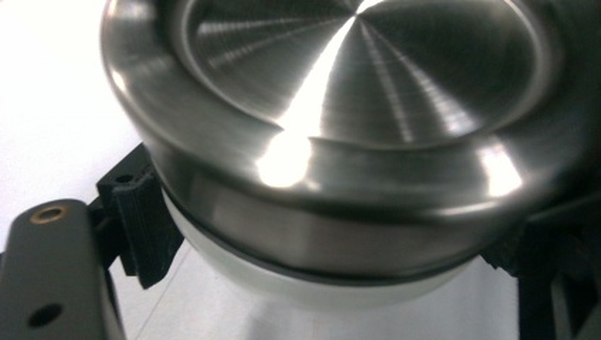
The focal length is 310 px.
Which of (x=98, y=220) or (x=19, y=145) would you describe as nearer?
(x=98, y=220)

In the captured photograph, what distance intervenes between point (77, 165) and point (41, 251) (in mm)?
193

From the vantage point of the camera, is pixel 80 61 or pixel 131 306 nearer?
pixel 131 306

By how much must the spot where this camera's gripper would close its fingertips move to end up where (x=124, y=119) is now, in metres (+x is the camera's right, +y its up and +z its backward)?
(-0.146, 0.036, -0.138)

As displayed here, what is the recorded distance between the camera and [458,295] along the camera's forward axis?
0.19 meters

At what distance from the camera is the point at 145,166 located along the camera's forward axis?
0.08 m

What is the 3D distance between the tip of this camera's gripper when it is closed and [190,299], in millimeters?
127

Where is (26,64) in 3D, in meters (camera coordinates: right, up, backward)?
(-0.238, 0.092, -0.265)

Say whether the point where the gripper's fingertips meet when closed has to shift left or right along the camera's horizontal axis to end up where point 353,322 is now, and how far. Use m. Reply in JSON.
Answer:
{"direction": "right", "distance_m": 0.026}

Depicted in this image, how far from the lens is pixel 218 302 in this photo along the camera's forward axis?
0.585ft

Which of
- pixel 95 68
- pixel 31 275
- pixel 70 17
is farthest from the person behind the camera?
pixel 70 17

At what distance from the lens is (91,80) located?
0.872ft

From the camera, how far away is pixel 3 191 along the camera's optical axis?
203 millimetres

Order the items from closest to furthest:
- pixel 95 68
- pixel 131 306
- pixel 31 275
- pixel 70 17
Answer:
1. pixel 31 275
2. pixel 131 306
3. pixel 95 68
4. pixel 70 17

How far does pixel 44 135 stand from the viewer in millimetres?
229

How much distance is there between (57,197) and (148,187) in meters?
0.18

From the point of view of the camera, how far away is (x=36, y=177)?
210 millimetres

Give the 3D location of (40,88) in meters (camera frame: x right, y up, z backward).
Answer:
(-0.216, 0.068, -0.253)

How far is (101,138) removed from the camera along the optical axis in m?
0.23

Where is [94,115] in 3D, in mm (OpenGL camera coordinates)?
(-166, 44, -245)

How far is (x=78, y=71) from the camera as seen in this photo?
270 millimetres

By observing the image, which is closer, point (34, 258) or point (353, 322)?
point (34, 258)

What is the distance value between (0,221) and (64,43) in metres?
0.18

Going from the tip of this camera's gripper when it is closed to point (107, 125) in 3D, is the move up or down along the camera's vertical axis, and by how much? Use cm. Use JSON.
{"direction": "up", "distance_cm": 3.1}

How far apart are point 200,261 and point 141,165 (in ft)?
0.41

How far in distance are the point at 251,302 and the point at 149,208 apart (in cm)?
12.2
